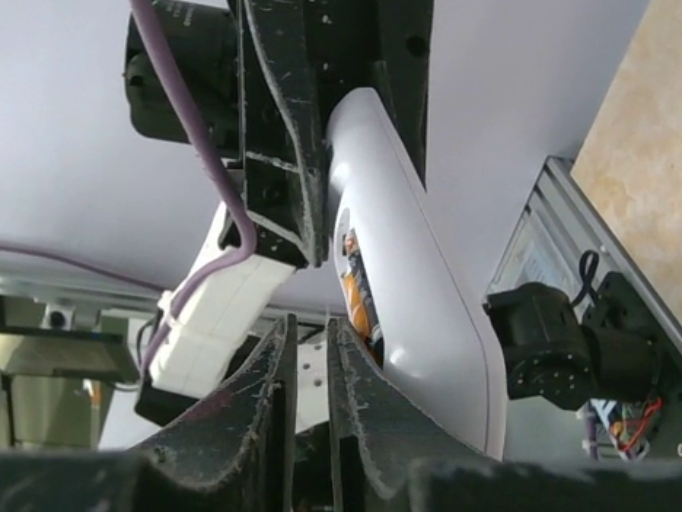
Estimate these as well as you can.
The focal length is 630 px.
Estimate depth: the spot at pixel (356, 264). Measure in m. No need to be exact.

It's about 0.14 m away.

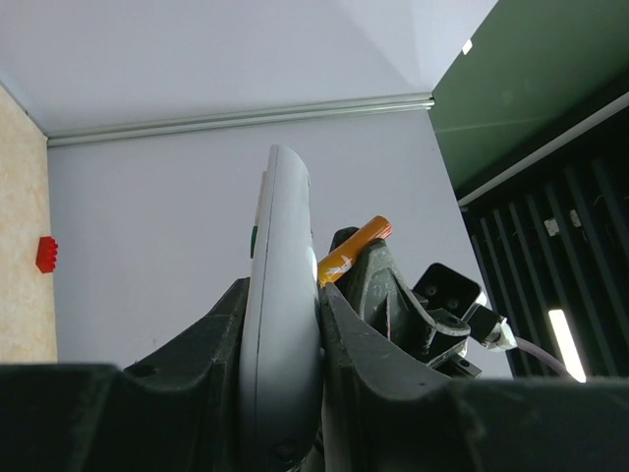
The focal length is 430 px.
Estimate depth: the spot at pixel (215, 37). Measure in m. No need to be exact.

It's about 0.76 m away.

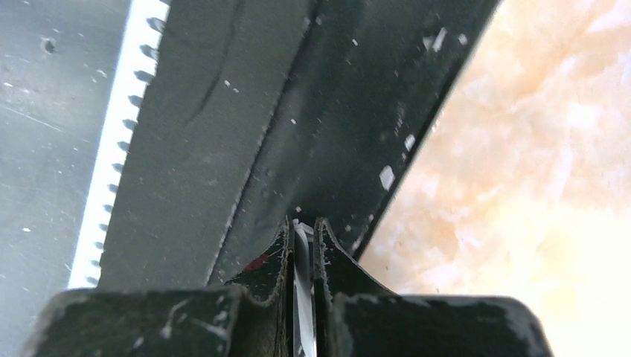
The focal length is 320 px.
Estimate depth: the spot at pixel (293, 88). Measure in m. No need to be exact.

It's about 0.13 m away.

